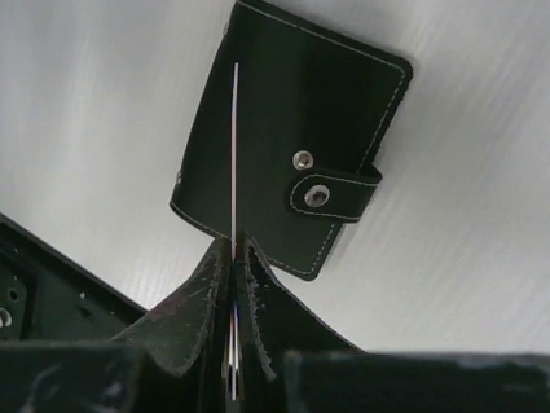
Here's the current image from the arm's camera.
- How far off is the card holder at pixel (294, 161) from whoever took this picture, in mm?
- Around 210 mm.
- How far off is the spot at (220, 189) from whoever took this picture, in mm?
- Around 227 mm.
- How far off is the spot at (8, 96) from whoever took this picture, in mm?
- Around 279 mm.
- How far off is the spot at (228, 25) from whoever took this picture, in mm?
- Around 206 mm.
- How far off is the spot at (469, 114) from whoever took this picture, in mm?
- Around 193 mm.
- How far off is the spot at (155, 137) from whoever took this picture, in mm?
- Around 250 mm.
